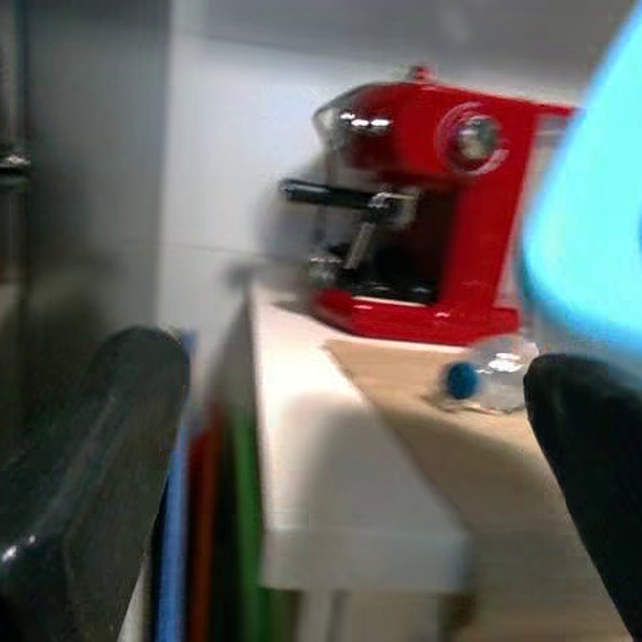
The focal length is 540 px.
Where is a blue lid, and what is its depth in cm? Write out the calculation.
Position in the image: (462, 377)
Edge pixels: (461, 361), (461, 399)
Size in pixels = 399 − 361 = 38 px
True size ≈ 2.8 cm
Distance from the camera = focal length × true size ÷ size in pixels = 540 × 2.8 ÷ 38 = 39.8 cm
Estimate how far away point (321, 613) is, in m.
0.284
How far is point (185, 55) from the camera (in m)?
0.719
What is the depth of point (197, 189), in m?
0.766
